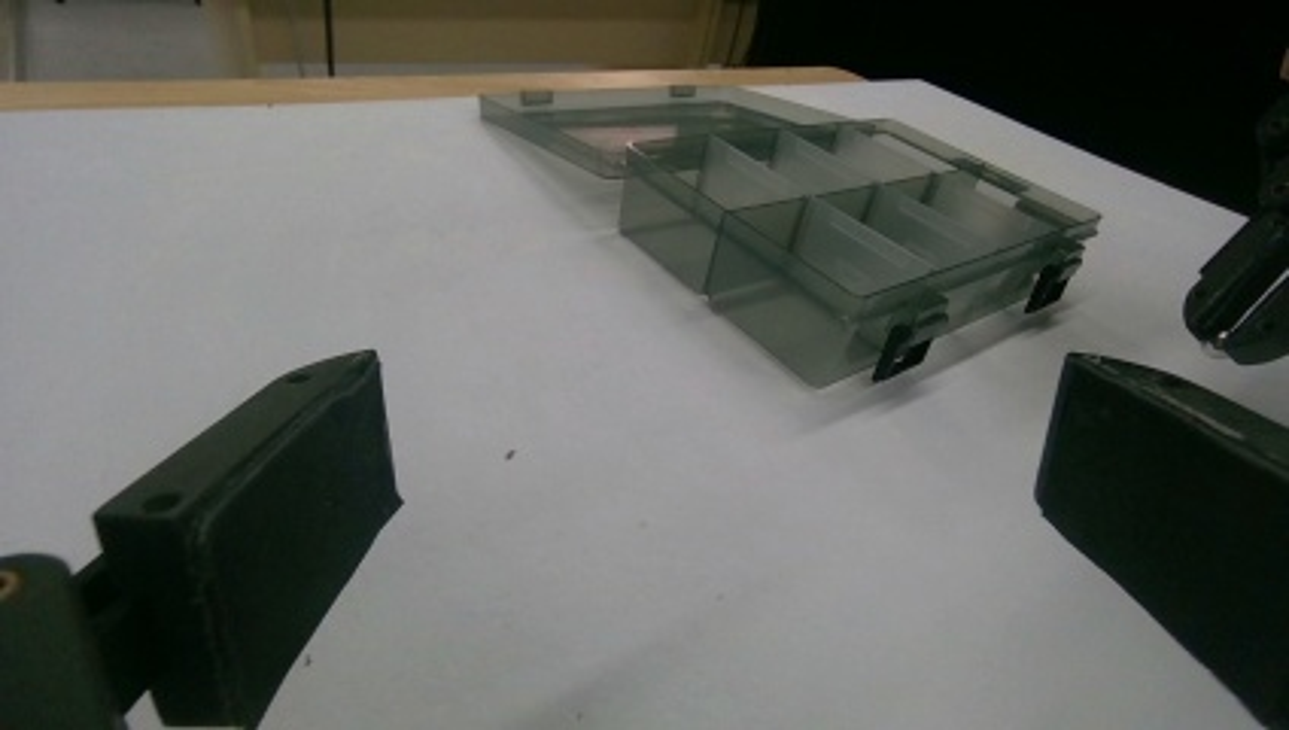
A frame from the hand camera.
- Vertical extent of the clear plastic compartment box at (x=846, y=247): 2in
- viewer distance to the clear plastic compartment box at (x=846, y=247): 10in
